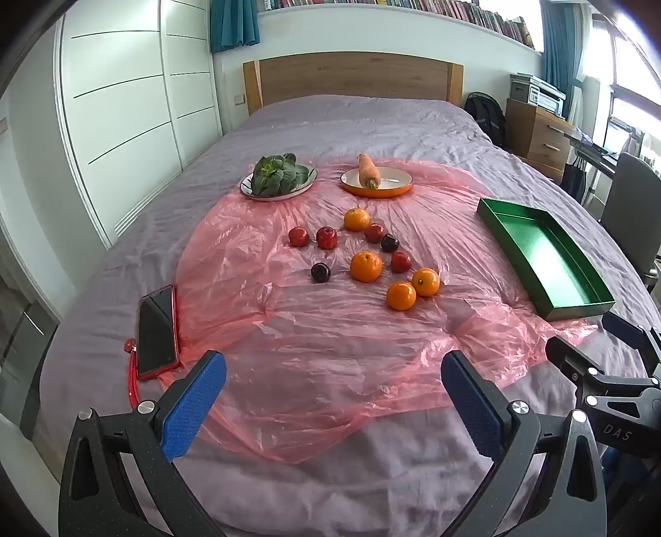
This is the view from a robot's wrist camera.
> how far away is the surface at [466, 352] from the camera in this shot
The depth is 25.0 centimetres.
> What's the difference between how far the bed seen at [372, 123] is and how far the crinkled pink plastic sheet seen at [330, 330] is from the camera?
Roughly 75.8 centimetres farther from the camera.
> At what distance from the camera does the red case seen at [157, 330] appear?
I'd say 30.0 centimetres.
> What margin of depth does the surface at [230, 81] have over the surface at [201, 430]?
115.2 centimetres.
